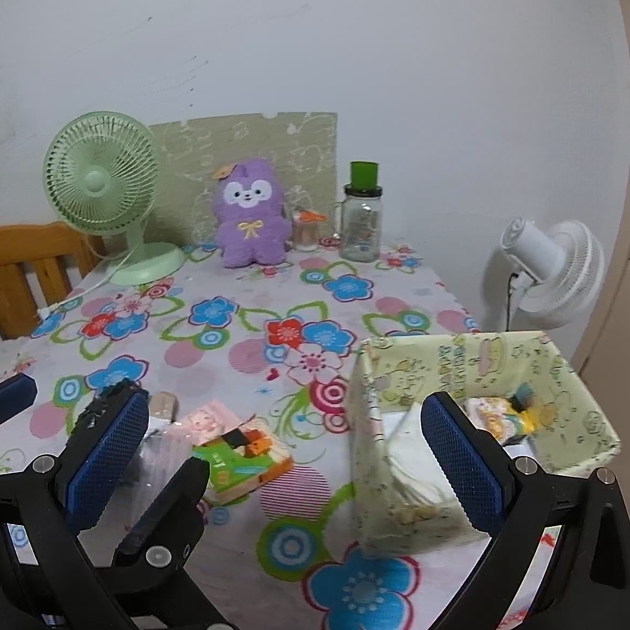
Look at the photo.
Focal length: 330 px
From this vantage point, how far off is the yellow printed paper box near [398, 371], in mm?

271 mm

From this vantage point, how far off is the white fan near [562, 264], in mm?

567 mm

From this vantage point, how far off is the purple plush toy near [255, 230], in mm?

597 mm

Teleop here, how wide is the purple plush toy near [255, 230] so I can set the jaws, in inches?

5.0 in

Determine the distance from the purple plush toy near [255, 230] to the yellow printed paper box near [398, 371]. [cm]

40.6 cm

